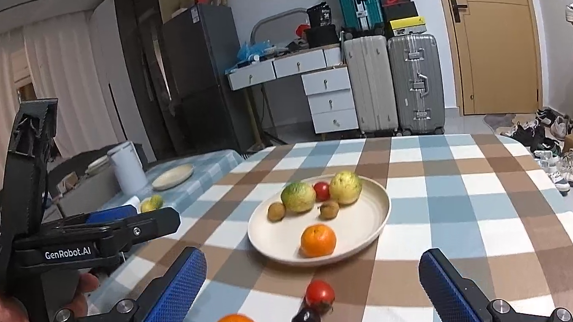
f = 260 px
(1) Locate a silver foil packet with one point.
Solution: This image doesn't seem to have a silver foil packet in it.
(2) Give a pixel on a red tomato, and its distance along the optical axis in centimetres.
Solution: [321, 190], 40.2cm
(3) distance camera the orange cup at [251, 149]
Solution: I don't see an orange cup.
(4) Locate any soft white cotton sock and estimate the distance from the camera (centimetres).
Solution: I can't spot any soft white cotton sock.
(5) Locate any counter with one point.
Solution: [460, 192]
